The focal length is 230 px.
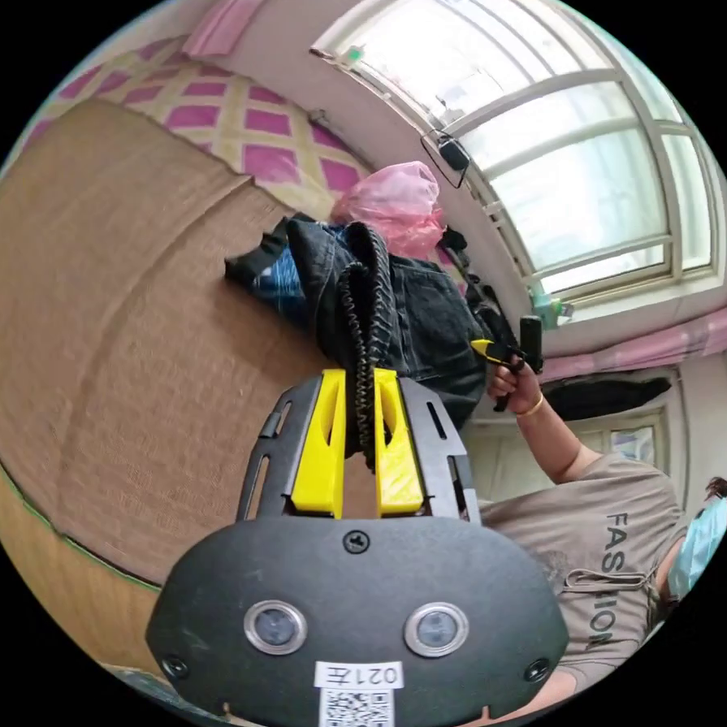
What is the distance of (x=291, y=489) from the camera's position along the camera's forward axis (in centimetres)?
6.4

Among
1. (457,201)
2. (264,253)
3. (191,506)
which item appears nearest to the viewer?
(191,506)

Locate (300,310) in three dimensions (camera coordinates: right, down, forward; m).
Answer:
(-0.114, -0.097, 0.404)

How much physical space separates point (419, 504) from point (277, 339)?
1.334ft

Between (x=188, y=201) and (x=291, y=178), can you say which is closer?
(x=188, y=201)

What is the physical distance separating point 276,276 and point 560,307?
1.589 meters

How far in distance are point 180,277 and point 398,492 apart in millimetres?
447

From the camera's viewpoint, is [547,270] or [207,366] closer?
[207,366]

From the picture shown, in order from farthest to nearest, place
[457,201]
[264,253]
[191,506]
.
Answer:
[457,201]
[264,253]
[191,506]

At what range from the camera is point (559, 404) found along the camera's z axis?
129.0 centimetres

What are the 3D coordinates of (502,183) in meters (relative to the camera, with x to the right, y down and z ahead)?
(0.677, -0.881, 0.783)

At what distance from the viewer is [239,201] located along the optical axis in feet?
1.235

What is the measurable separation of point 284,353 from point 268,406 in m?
0.104

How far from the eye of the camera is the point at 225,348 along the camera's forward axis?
0.350 m

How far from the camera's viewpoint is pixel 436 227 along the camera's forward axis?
2.031 feet

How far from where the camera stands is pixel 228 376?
0.348 metres

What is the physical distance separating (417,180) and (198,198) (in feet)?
1.766

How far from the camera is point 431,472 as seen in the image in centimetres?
6.9

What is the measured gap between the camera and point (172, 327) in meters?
0.293

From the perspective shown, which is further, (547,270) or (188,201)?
(547,270)

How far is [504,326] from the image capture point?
1.252m

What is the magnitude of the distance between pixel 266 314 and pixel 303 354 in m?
0.105

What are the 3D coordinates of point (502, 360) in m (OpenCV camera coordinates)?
(0.256, -0.007, 0.376)
